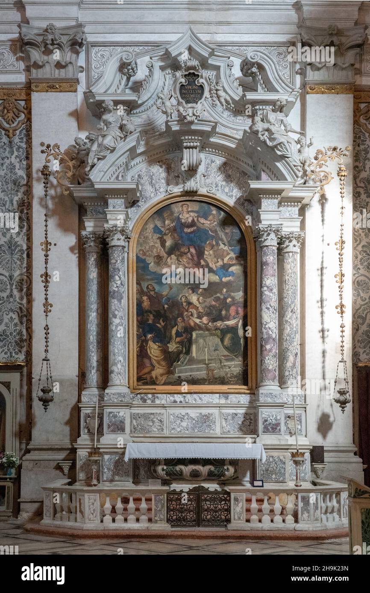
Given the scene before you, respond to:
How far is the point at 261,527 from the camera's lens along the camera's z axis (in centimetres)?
1125

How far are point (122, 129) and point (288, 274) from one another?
346 cm

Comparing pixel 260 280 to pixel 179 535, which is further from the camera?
pixel 260 280

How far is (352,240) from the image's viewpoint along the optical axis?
13984 millimetres

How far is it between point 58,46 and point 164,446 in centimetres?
666

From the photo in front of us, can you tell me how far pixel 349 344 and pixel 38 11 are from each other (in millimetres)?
7400

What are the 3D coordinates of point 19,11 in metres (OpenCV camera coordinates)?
(-2.75, -4.73, 14.18)

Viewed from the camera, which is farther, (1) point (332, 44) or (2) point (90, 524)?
(1) point (332, 44)

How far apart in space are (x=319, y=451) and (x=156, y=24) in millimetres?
7429

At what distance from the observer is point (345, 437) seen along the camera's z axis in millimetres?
13484

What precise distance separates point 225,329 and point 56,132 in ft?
13.8

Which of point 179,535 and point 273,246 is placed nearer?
point 179,535

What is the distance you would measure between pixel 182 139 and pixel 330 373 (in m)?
4.41

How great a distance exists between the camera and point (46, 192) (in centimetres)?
1366

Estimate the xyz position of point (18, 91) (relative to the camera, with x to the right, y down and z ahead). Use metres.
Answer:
(-2.78, -3.41, 14.23)

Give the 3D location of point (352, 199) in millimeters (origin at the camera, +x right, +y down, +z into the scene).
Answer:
(2723, -1582, 13922)

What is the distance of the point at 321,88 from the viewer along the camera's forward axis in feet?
45.8

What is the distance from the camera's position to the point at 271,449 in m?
12.8

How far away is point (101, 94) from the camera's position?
13438mm

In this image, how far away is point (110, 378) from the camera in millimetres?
13234
